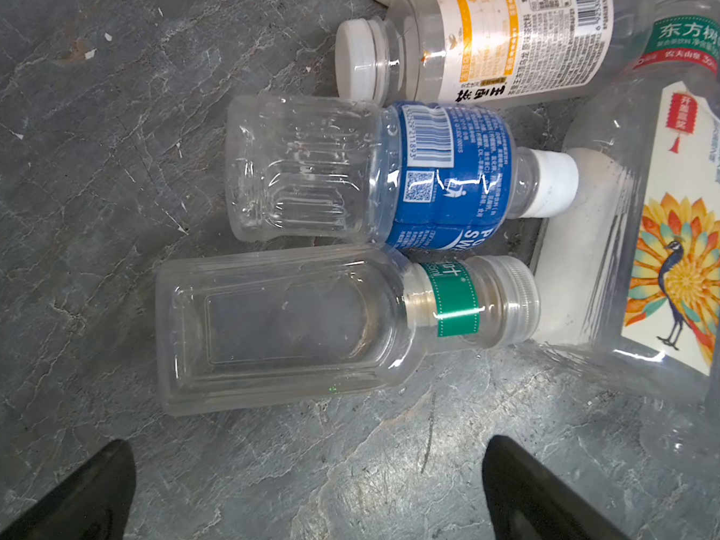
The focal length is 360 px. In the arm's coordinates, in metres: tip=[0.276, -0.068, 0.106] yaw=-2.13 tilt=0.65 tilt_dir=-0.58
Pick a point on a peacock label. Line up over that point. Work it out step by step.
Peacock label: pixel (698, 159)
Going straight down, the gripper lands at: (302, 398)
Error right in the image ≈ 0.166 m
Error up in the image ≈ 0.098 m
Image right, in the arm's axes = (cos(yaw), sin(yaw)) = (cos(-2.13), sin(-2.13)) = (-0.531, -0.848)
Image up, in the arm's axes = (-sin(yaw), cos(yaw)) = (0.848, -0.531)
Move = error right × image right + error up × image up = 0.166 × (-0.531, -0.848) + 0.098 × (0.848, -0.531) = (-0.005, -0.193) m
New position = tip + move = (0.276, -0.068) + (-0.005, -0.193) = (0.271, -0.261) m
Distance to move = √((-0.005)² + (-0.193)²) = 0.193 m
Already lined up (within 0.02 m)? 0.193 ≥ 0.02, so no
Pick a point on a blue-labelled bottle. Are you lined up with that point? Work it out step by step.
Blue-labelled bottle: pixel (408, 175)
Going straight down, the gripper lands at: (302, 398)
Error right in the image ≈ 0.042 m
Error up in the image ≈ 0.090 m
Image right, in the arm's axes = (cos(yaw), sin(yaw)) = (cos(-2.13), sin(-2.13)) = (-0.531, -0.848)
Image up, in the arm's axes = (-sin(yaw), cos(yaw)) = (0.848, -0.531)
Move = error right × image right + error up × image up = 0.042 × (-0.531, -0.848) + 0.090 × (0.848, -0.531) = (0.054, -0.083) m
New position = tip + move = (0.276, -0.068) + (0.054, -0.083) = (0.330, -0.151) m
Distance to move = √(0.054² + (-0.083)²) = 0.099 m
Lined up (within 0.02 m)? 0.099 ≥ 0.02, so no
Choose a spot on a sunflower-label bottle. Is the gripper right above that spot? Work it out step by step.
Sunflower-label bottle: pixel (633, 253)
Going straight down, the gripper lands at: (302, 398)
Error right in the image ≈ 0.133 m
Error up in the image ≈ 0.061 m
Image right, in the arm's axes = (cos(yaw), sin(yaw)) = (cos(-2.13), sin(-2.13)) = (-0.531, -0.848)
Image up, in the arm's axes = (-sin(yaw), cos(yaw)) = (0.848, -0.531)
Move = error right × image right + error up × image up = 0.133 × (-0.531, -0.848) + 0.061 × (0.848, -0.531) = (-0.019, -0.145) m
New position = tip + move = (0.276, -0.068) + (-0.019, -0.145) = (0.257, -0.213) m
Distance to move = √((-0.019)² + (-0.145)²) = 0.146 m
Lined up (within 0.02 m)? 0.146 ≥ 0.02, so no
